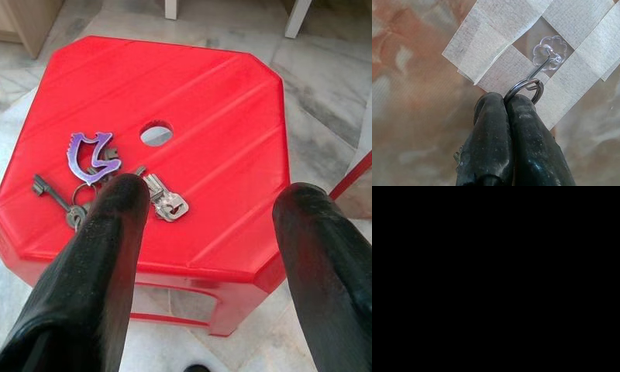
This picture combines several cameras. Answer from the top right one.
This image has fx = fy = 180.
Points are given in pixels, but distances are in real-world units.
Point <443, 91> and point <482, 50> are 1.5 in apart.
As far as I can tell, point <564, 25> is 4.6 in from the camera.
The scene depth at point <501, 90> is 5.1 in.
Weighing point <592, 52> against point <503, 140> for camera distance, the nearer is point <503, 140>.
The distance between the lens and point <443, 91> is 4.7 in.
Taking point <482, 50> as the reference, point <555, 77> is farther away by 0.8 in.
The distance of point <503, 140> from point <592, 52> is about 4.2 in.
